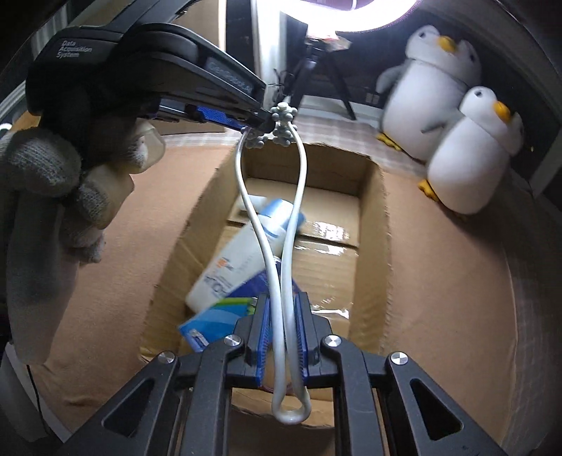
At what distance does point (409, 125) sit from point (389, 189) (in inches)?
5.57

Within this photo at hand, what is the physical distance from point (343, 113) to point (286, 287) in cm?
44.6

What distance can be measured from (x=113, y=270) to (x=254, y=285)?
0.206 metres

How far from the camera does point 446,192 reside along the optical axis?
9.65 inches

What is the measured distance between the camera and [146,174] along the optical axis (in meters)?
0.316

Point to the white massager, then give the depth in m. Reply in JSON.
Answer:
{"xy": [286, 315], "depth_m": 0.105}

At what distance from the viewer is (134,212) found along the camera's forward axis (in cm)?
27.3

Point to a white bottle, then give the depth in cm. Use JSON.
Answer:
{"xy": [242, 256], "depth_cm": 19.7}

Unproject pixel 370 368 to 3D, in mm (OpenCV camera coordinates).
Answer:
(32, 45, 65)

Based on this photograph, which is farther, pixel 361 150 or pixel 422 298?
pixel 361 150

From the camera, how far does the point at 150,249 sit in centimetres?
24.1

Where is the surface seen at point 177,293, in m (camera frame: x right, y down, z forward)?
(-0.092, 0.044, 0.174)

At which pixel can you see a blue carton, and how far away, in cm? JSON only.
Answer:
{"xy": [213, 319], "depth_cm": 17.0}

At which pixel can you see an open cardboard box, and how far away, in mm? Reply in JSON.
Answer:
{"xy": [372, 218], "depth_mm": 213}

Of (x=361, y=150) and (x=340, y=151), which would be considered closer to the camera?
(x=340, y=151)

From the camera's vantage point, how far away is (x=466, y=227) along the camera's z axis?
25.6 centimetres

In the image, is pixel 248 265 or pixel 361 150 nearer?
pixel 248 265

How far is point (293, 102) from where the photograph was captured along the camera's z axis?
30.5cm

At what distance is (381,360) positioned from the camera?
2.69 inches

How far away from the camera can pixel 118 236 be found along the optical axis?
0.826 feet

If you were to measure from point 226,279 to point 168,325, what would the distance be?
68mm
